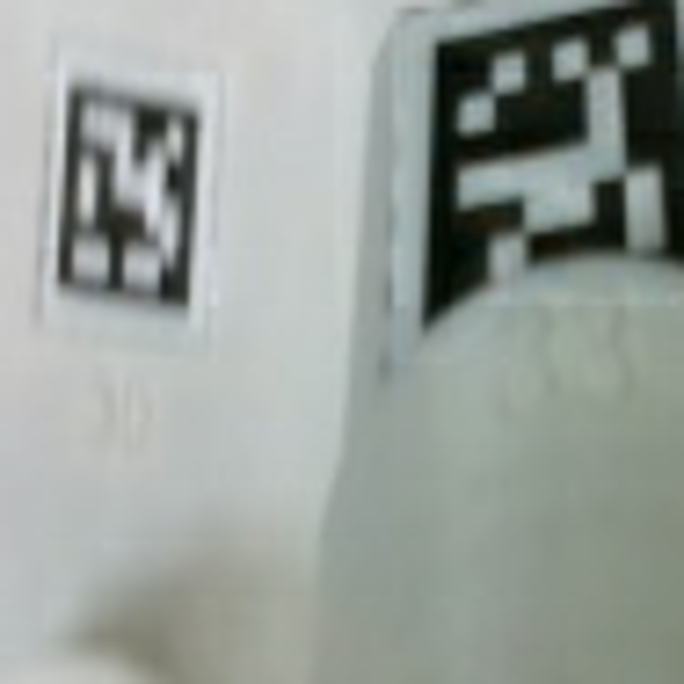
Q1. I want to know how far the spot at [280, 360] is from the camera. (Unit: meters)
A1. I'd estimate 0.190 m.

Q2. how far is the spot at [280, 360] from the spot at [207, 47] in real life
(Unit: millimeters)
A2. My estimate is 31 mm.

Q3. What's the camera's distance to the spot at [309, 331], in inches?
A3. Estimated at 7.5 in.

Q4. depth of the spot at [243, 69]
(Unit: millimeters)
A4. Approximately 193 mm.

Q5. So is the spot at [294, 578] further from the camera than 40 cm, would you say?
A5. nope

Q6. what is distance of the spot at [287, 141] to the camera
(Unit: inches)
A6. Somewhere near 7.6 in.

